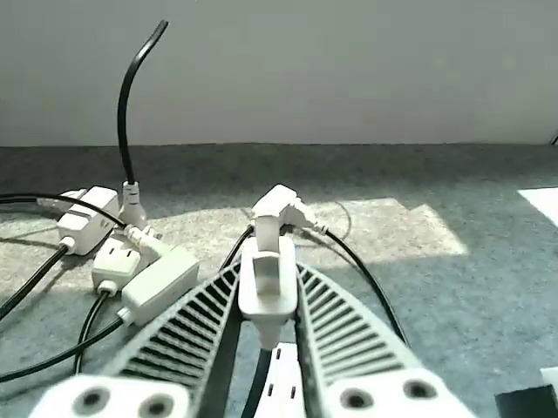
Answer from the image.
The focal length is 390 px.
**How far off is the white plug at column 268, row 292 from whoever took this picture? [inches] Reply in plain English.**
The depth of the white plug at column 268, row 292 is 4.3 inches.

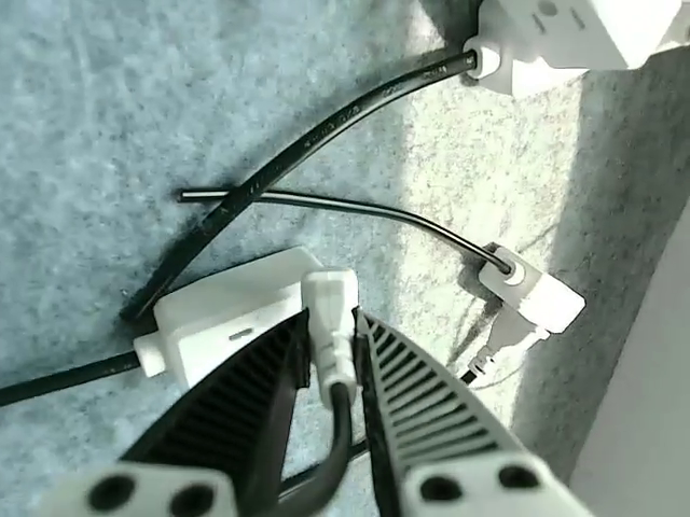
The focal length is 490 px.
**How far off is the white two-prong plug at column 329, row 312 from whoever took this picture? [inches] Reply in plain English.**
The depth of the white two-prong plug at column 329, row 312 is 4.9 inches.

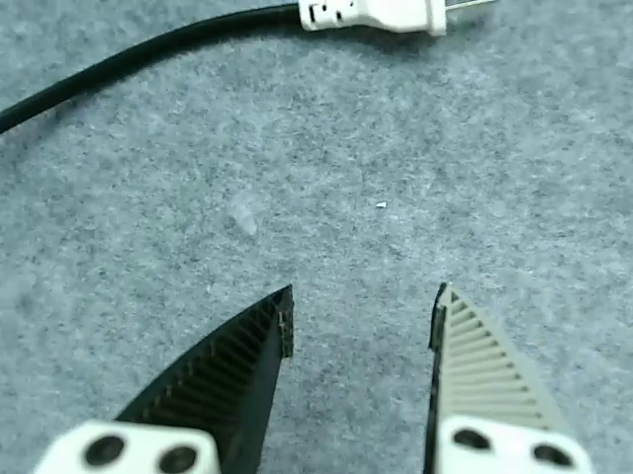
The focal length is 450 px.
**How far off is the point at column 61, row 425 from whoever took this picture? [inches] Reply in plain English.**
The depth of the point at column 61, row 425 is 7.3 inches.

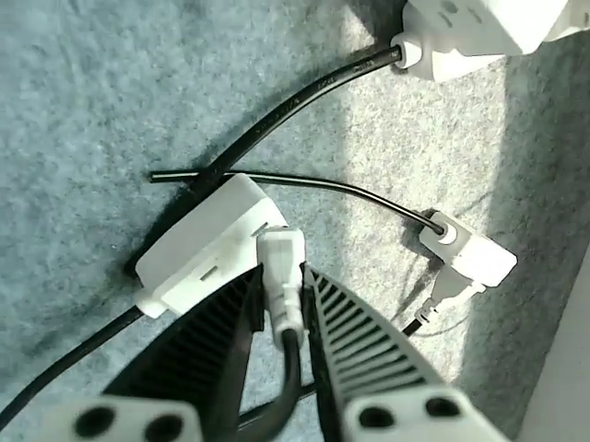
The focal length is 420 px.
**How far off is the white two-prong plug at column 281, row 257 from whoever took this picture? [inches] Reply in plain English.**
The depth of the white two-prong plug at column 281, row 257 is 5.0 inches.

